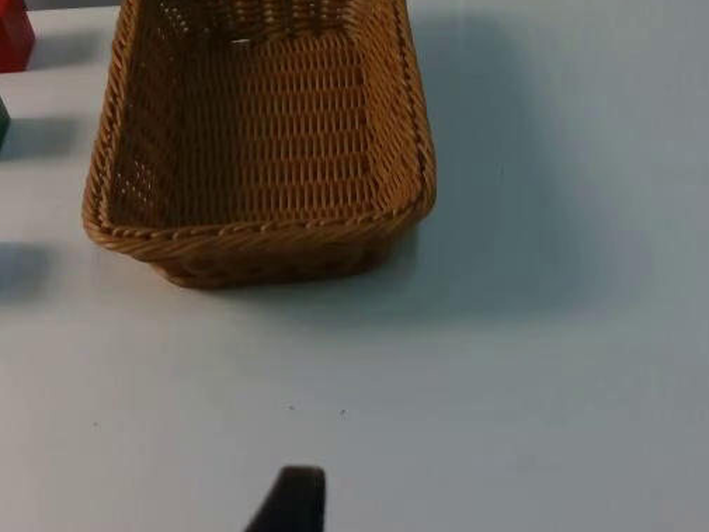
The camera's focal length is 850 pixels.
The distance separating the basket at (x=263, y=256) and the spot at pixel (x=544, y=75) is roughly 28cm.
The distance between the camera and the basket at (x=263, y=256) comes out to 48cm.
Measured in 3D, the distance from the spot at pixel (x=315, y=185) to the spot at pixel (x=170, y=121) is 12cm.
Relative to the camera, the spot at pixel (x=322, y=376) sits at a depth of 47cm.
As far as I can tell, the spot at pixel (x=617, y=386) is 45cm from the camera.
Measured from the camera, the spot at pixel (x=13, y=129) is 63cm away.
The spot at pixel (x=13, y=129) lies at a distance from the spot at pixel (x=388, y=176) of about 29cm.
